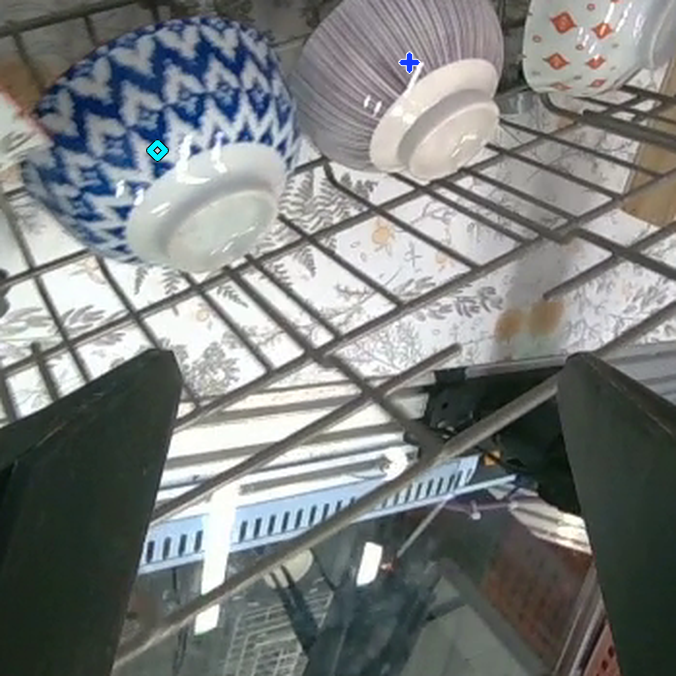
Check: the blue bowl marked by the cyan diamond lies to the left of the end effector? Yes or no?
Yes
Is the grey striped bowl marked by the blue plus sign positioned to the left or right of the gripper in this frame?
Right
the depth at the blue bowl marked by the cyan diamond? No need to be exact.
10 inches
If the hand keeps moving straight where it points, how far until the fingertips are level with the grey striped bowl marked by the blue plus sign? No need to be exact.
7 inches
